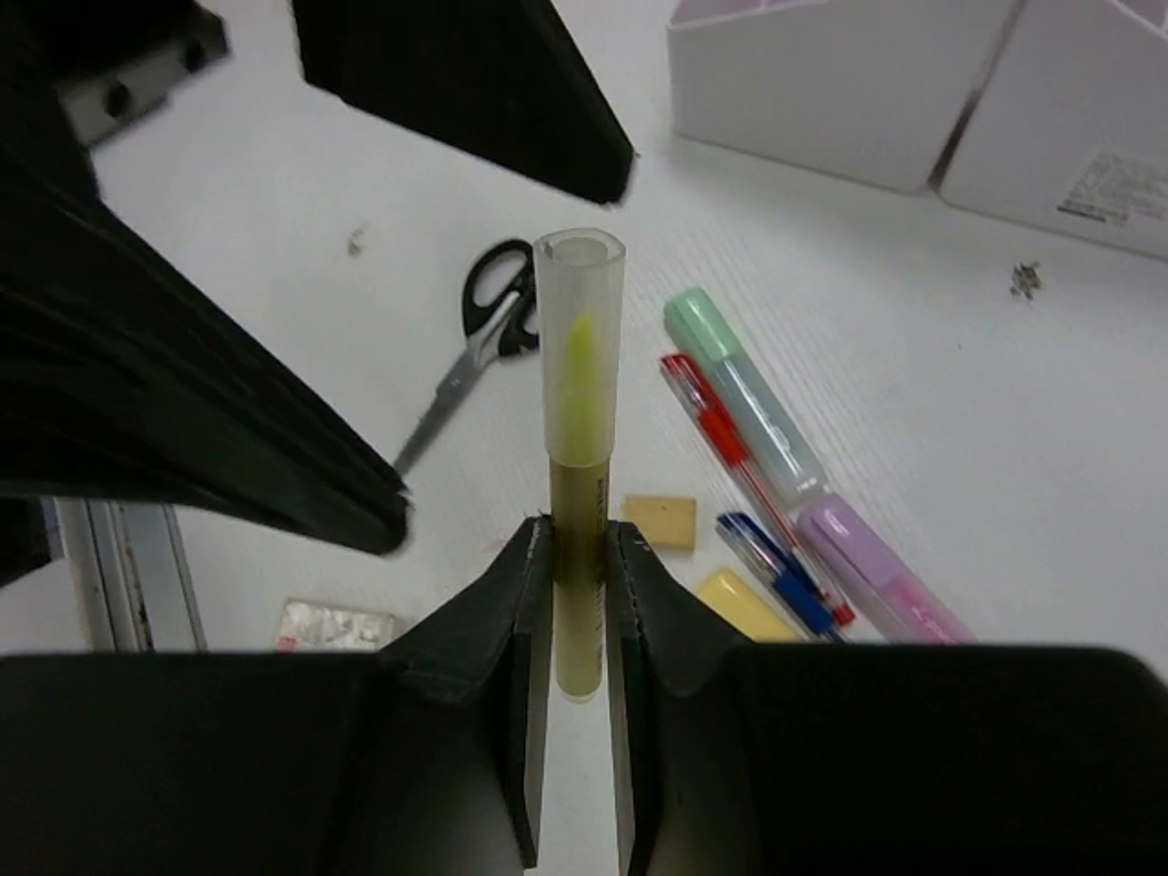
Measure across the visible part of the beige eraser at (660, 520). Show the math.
True size ~ 2.2 cm
Endpoints: (659, 545), (661, 496)
Apparent size = sqrt((661 - 659)**2 + (545 - 496)**2) = 49 px
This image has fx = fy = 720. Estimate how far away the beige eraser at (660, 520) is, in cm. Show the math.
Distance = focal length * true size / apparent size = 720 * 2.2 / 49 = 32.3 cm
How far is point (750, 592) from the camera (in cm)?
30.4
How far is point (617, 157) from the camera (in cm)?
14.0
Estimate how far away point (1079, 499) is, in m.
0.310
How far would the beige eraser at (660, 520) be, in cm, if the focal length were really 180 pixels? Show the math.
Distance = focal length * true size / apparent size = 180 * 2.2 / 49 = 8.1 cm
